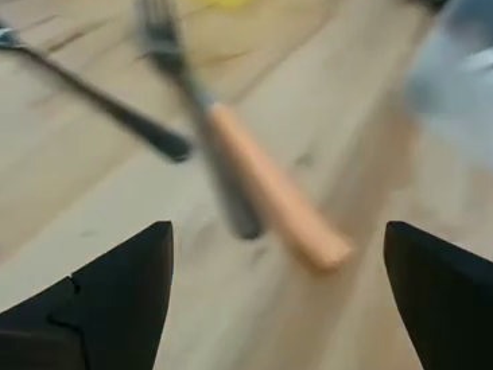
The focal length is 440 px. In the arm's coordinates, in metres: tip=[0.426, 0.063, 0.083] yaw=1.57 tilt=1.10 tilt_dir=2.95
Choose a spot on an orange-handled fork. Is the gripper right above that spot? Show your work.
Orange-handled fork: at (263, 189)
Where the gripper would land: (190, 351)
Gap right in the picture ≈ 0.031 m
Gap up in the picture ≈ 0.082 m
Picture right, in the arm's axes = (cos(yaw), sin(yaw)) = (cos(1.57), sin(1.57)) = (0.001, 1.000)
Picture up, in the arm's axes = (-sin(yaw), cos(yaw)) = (-1.000, 0.001)
Move = gap right × picture right + gap up × picture up = 0.031 × (0.001, 1.000) + 0.082 × (-1.000, 0.001) = (-0.082, 0.031) m
Goal = tip + move = (0.426, 0.063) + (-0.082, 0.031) = (0.344, 0.094) m
Length of the move = √((-0.082)² + 0.031²) = 0.088 m
Lined up (within 0.02 m)? 0.088 ≥ 0.02, so no
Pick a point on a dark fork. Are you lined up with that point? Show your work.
Dark fork: at (65, 76)
Where the gripper would land: (190, 351)
Gap right in the picture ≈ -0.081 m
Gap up in the picture ≈ 0.133 m
Picture right, in the arm's axes = (cos(yaw), sin(yaw)) = (cos(1.57), sin(1.57)) = (0.001, 1.000)
Picture up, in the arm's axes = (-sin(yaw), cos(yaw)) = (-1.000, 0.001)
Move = gap right × picture right + gap up × picture up = -0.081 × (0.001, 1.000) + 0.133 × (-1.000, 0.001) = (-0.133, -0.081) m
Goal = tip + move = (0.426, 0.063) + (-0.133, -0.081) = (0.293, -0.018) m
Length of the move = √((-0.133)² + (-0.081)²) = 0.156 m
Lined up (within 0.02 m)? 0.156 ≥ 0.02, so no
